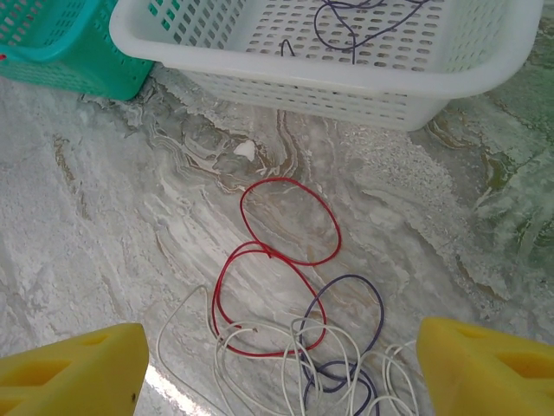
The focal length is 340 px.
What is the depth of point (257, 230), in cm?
27.4
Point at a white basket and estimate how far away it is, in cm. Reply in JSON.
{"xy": [460, 47], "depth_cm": 23.9}
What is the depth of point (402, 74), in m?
0.170
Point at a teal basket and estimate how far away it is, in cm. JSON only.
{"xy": [56, 43], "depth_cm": 24.8}
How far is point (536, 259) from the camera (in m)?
0.220
